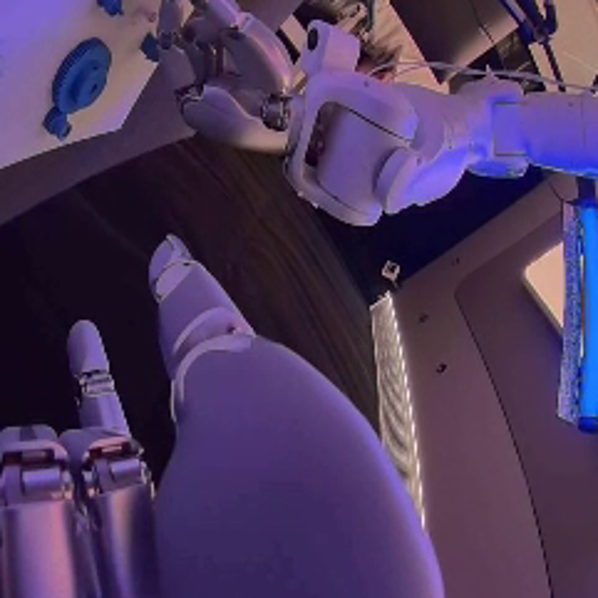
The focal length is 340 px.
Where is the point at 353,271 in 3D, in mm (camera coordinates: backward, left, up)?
(-3101, -492, 201)

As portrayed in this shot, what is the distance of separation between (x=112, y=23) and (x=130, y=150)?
0.30 meters

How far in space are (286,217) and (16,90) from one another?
83.52 inches

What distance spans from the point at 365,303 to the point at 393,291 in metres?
0.28

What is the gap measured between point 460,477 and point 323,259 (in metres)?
1.51

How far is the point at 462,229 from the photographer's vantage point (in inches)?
124.16

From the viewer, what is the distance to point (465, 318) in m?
2.38

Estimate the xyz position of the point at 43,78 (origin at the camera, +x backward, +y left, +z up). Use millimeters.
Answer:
(-195, 180, 154)

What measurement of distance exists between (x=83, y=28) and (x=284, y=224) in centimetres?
198.1

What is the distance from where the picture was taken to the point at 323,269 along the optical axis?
98.10 inches

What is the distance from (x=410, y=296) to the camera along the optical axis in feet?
9.87

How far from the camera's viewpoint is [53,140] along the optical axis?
26.4 centimetres

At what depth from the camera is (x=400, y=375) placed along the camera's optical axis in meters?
2.36

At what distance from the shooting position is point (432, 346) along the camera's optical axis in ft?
7.83

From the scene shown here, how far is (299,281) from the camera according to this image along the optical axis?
1978 millimetres

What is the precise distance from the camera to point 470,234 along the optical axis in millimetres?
3166

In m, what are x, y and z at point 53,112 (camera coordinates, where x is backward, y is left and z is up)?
(-0.230, 0.198, 0.146)
